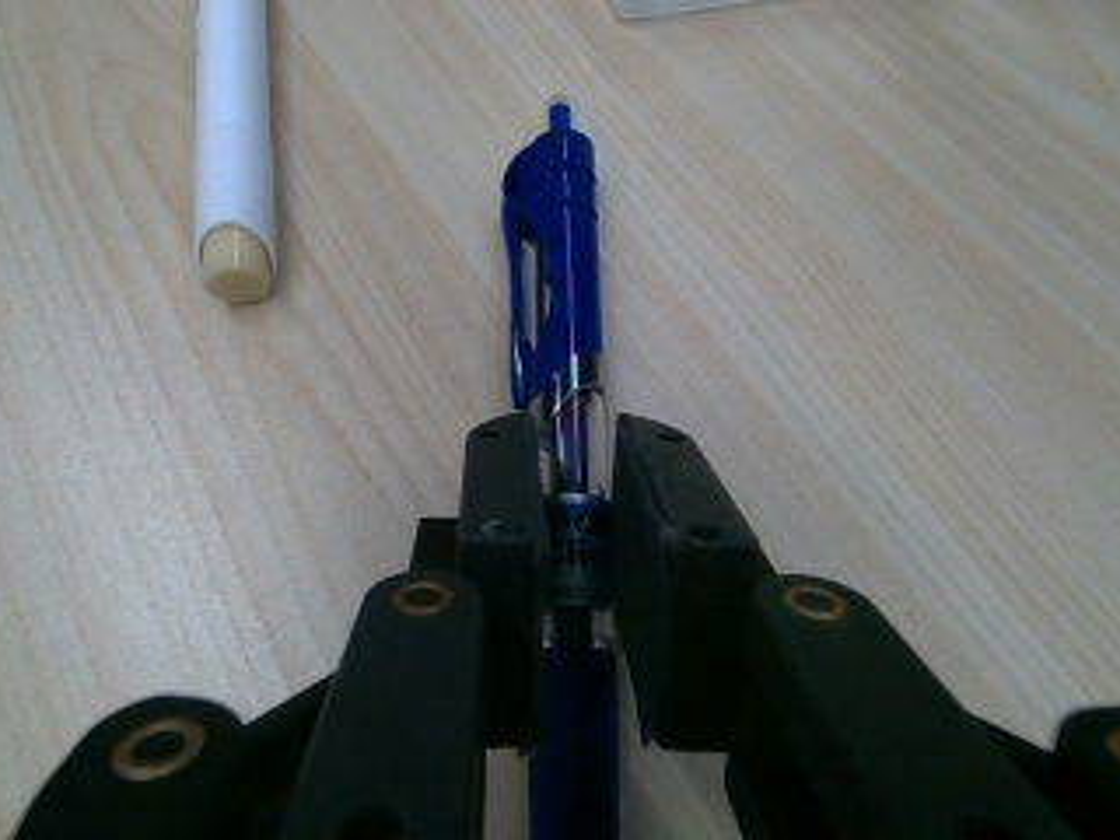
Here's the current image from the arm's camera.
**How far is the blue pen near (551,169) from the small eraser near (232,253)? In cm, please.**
5.2 centimetres

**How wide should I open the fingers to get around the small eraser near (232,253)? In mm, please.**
11 millimetres

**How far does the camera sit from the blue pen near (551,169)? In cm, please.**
10.7 centimetres

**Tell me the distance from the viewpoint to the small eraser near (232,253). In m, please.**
0.120 metres

